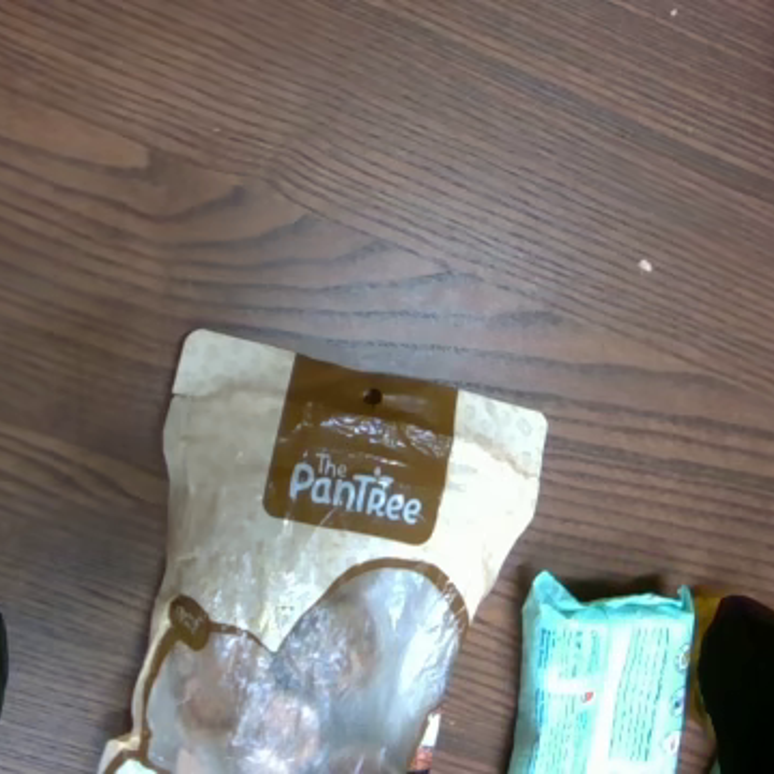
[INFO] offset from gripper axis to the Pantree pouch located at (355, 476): Right 1.0 centimetres, then down 7.7 centimetres.
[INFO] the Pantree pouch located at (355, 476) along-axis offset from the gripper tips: 15.7 centimetres.
